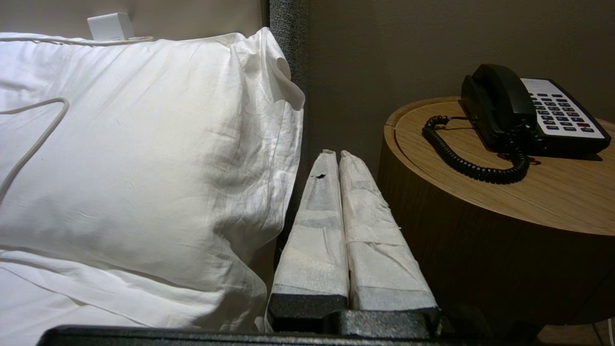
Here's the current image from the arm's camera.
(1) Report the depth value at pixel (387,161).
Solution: 47.4 centimetres
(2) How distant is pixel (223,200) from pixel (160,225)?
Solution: 6.4 centimetres
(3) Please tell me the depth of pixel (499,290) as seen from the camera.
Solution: 39.5 centimetres
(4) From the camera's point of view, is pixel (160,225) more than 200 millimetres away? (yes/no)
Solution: yes
